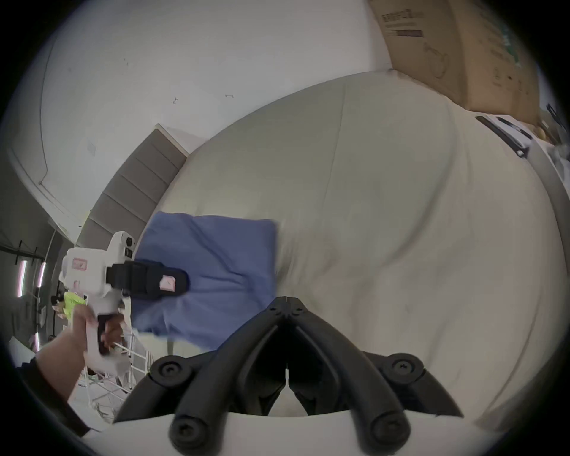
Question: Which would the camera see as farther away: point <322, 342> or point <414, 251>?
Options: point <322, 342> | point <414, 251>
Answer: point <414, 251>

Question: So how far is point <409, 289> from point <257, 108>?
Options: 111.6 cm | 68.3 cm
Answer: 111.6 cm

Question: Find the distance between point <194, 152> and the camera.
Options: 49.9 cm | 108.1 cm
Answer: 108.1 cm

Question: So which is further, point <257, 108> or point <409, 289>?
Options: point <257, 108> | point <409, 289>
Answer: point <257, 108>

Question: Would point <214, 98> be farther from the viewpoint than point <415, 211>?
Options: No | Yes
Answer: Yes

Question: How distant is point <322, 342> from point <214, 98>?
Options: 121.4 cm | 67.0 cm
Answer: 121.4 cm

